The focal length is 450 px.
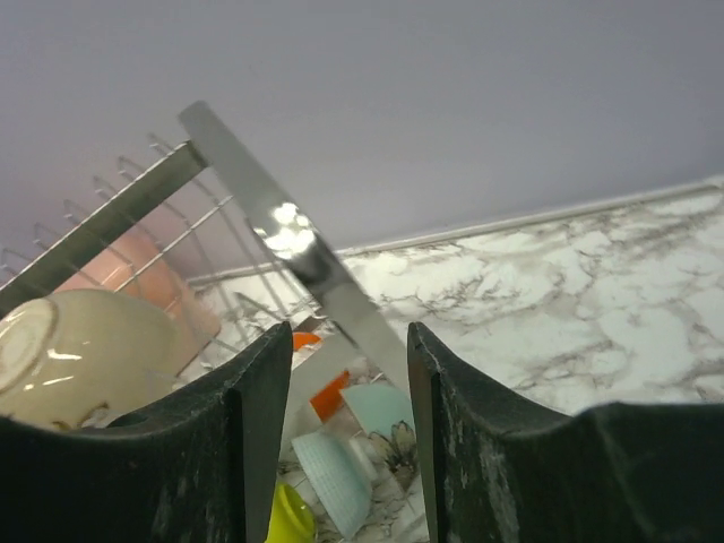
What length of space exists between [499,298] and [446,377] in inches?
20.44

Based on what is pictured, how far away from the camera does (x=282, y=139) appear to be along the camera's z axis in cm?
58.2

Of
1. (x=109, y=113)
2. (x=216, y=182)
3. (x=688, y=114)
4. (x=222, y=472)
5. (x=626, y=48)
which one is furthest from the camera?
(x=216, y=182)

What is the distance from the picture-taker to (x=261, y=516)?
0.11 m

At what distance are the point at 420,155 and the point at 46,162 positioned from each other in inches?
21.54

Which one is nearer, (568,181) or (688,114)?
(688,114)

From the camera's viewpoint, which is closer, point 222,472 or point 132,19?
point 222,472

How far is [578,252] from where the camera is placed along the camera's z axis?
57.7 centimetres

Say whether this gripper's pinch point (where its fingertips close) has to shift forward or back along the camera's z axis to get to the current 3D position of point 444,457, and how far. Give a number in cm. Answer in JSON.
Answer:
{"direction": "back", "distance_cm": 6.8}

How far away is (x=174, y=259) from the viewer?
2.732ft

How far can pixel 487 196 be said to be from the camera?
2.085ft

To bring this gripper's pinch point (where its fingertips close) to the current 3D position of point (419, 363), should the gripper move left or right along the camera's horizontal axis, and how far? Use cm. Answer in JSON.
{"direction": "right", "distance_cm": 1.9}

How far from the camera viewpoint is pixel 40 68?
523 millimetres

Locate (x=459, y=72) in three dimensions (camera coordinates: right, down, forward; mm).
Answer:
(104, -221, 484)

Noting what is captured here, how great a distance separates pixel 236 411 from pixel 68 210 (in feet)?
2.68

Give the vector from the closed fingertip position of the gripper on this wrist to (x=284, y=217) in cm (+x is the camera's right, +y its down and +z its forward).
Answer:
(-2.8, -4.3, 3.8)

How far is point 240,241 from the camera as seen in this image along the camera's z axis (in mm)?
770

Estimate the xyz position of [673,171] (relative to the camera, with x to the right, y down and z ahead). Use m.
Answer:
(0.397, -0.133, 0.565)

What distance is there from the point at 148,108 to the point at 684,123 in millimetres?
648

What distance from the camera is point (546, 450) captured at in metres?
0.04

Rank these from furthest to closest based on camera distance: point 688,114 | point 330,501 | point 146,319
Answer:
point 688,114 > point 330,501 > point 146,319

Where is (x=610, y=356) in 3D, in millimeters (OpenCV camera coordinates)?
(275, 92, 494)

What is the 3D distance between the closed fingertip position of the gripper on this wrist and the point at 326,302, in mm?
44

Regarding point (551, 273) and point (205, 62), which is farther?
point (551, 273)

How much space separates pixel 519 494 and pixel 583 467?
0.02m

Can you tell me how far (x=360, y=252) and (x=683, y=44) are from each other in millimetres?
480

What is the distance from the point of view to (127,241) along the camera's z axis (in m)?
0.68
